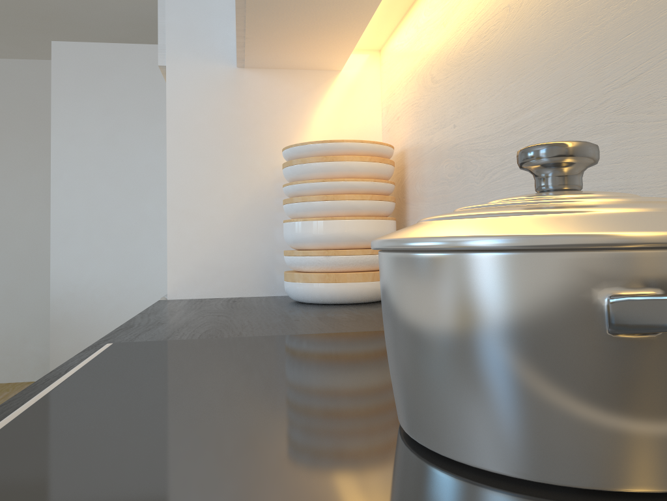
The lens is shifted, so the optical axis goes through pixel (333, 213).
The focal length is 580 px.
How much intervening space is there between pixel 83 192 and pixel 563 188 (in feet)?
12.0

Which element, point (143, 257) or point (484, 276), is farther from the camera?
point (143, 257)

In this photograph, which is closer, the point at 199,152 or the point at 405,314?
the point at 405,314

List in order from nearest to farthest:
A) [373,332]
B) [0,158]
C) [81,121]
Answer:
[373,332]
[81,121]
[0,158]

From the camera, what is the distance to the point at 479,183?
940mm

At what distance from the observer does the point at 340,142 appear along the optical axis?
1244 mm

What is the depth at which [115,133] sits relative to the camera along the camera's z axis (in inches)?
145

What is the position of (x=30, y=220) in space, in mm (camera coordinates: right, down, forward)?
(-2544, 51, 4837)

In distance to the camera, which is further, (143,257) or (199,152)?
(143,257)

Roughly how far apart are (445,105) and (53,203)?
3.18 meters

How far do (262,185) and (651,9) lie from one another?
3.58 ft

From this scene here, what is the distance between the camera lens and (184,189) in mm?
1479

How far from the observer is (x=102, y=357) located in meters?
0.68

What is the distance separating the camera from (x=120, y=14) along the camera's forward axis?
13.1 feet

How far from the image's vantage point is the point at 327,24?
1231 millimetres

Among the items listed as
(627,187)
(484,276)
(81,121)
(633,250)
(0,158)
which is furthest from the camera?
(0,158)

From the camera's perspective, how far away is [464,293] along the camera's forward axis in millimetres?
310

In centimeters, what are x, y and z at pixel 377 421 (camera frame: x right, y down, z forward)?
(3, 15, 41)

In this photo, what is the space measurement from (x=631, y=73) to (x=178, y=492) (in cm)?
54

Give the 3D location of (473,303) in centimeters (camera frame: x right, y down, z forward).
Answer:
(7, 5, 31)

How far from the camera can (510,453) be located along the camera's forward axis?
299mm

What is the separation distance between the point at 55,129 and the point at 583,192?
381cm

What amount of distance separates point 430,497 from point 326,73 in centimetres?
137
